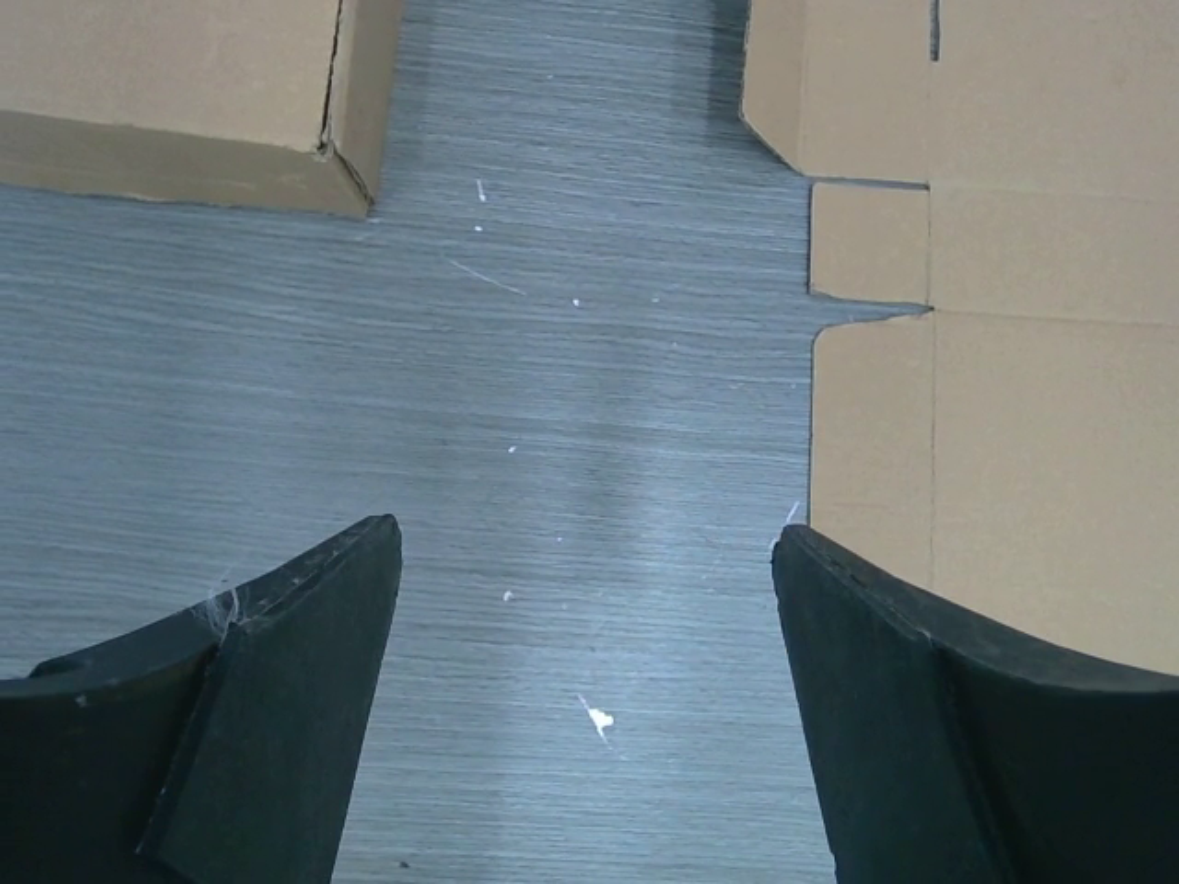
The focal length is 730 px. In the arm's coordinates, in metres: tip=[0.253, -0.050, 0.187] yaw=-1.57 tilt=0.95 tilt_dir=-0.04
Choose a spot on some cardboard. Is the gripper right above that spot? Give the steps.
Cardboard: pixel (992, 142)
Spot straight below the gripper: (558, 508)
Error right in the picture ≈ 0.206 m
Error up in the picture ≈ 0.178 m
Picture right, in the arm's axes = (cos(yaw), sin(yaw)) = (cos(-1.57), sin(-1.57)) = (0.001, -1.000)
Picture up, in the arm's axes = (-sin(yaw), cos(yaw)) = (1.000, 0.001)
Move = error right * picture right + error up * picture up = 0.206 * (0.001, -1.000) + 0.178 * (1.000, 0.001) = (0.178, -0.206) m
Goal = tip + move = (0.253, -0.050) + (0.178, -0.206) = (0.431, -0.256) m
Length of the move = sqrt(0.178^2 + (-0.206)^2) = 0.272 m
Lined up (within 0.02 m)? 0.272 >= 0.02, so no
